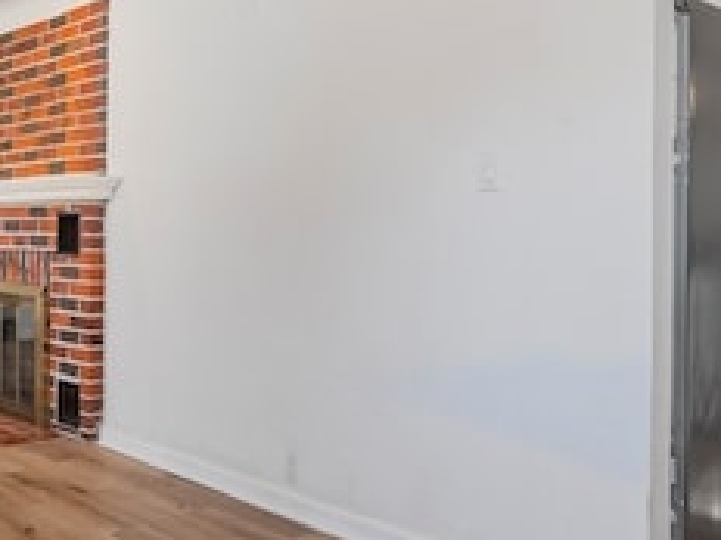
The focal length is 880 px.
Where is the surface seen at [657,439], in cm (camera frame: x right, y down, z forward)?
(80, 46, 254)

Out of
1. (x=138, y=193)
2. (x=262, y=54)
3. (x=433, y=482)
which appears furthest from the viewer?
(x=138, y=193)

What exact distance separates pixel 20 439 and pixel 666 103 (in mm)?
3486

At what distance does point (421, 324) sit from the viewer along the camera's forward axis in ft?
9.85

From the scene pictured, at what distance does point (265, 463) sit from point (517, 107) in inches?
69.2

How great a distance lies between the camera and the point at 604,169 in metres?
2.54

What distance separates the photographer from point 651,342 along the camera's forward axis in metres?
2.49

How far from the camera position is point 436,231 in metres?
2.94

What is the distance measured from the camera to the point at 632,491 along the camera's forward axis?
2.53 meters

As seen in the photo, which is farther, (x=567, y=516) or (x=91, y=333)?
(x=91, y=333)

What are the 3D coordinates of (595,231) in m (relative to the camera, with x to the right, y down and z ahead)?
(0.65, -0.11, 2.57)

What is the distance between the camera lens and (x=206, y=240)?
3.82m

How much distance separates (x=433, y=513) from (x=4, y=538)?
1.50m

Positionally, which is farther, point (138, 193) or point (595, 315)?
point (138, 193)

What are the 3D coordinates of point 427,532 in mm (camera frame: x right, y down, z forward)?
(208, 865, 3003)

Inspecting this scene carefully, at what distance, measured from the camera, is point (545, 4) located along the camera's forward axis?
264cm

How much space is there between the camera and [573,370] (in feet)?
8.65

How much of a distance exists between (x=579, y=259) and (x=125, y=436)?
2.57 metres

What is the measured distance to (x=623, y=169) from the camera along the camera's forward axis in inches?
98.9

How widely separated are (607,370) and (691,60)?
950mm

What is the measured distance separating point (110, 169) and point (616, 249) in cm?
272

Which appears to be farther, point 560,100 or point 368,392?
point 368,392

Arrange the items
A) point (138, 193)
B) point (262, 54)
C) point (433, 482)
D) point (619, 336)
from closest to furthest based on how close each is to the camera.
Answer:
point (619, 336)
point (433, 482)
point (262, 54)
point (138, 193)
